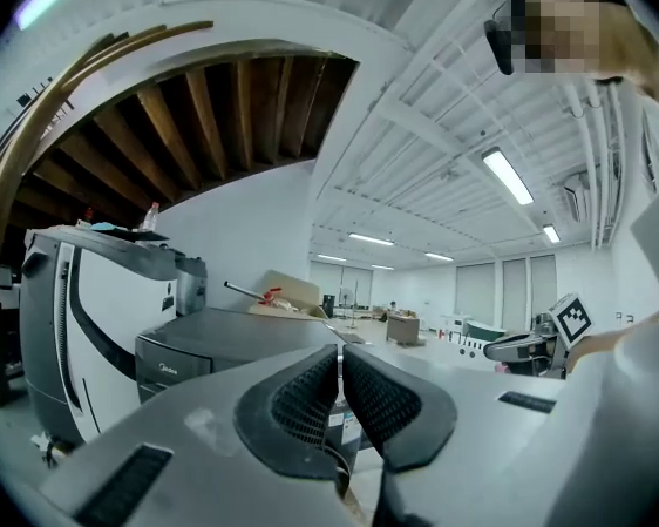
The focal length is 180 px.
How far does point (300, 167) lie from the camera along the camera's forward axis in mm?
1864

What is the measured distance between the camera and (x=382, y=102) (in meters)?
0.952

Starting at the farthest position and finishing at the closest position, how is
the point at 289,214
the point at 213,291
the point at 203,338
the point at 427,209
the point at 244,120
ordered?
the point at 427,209 > the point at 289,214 > the point at 213,291 > the point at 244,120 > the point at 203,338

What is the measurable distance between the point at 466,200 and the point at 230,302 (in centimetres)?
332.9

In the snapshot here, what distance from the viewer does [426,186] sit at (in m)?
2.111

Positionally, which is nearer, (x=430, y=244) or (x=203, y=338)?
(x=203, y=338)

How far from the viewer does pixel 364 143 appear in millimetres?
1643

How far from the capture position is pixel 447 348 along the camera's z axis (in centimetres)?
251.8

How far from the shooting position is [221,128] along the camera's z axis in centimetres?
101.3

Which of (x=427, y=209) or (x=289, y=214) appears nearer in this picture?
(x=289, y=214)

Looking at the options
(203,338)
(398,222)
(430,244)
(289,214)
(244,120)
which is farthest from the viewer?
(430,244)

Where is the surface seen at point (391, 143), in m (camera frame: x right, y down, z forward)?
(0.634, -1.244, 1.563)

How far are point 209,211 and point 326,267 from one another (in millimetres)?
4575

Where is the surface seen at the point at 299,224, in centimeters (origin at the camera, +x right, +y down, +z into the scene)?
(-32.2, -41.5, 185.9)

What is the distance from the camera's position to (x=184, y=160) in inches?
40.05

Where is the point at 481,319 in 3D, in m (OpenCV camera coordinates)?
(4.355, 1.659, 4.029)

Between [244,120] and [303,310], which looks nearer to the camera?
[244,120]

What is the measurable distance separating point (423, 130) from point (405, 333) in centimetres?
379.8

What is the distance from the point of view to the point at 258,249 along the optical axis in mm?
1670

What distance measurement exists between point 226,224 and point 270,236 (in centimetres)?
43.9

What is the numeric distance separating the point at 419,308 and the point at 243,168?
18.517 feet

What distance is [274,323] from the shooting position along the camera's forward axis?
70.7 centimetres

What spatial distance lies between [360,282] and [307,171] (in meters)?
4.294
